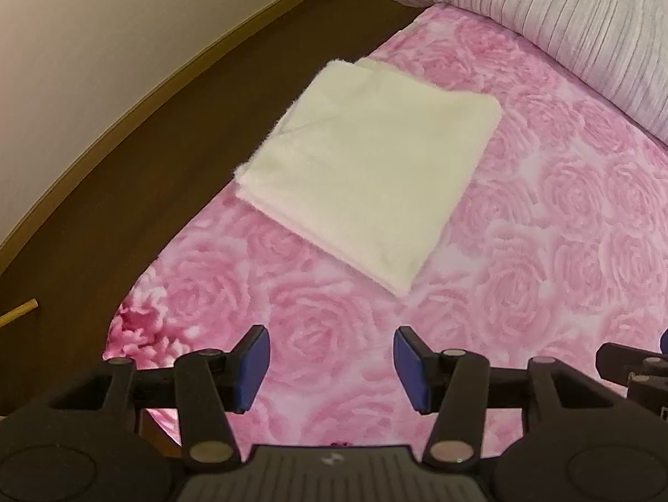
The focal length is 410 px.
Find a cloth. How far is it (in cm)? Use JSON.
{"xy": [368, 165], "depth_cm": 51.0}
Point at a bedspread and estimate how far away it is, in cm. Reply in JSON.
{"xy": [582, 235], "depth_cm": 49.4}
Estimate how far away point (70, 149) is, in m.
1.183
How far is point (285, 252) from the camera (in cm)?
49.0
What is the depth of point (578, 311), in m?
0.446
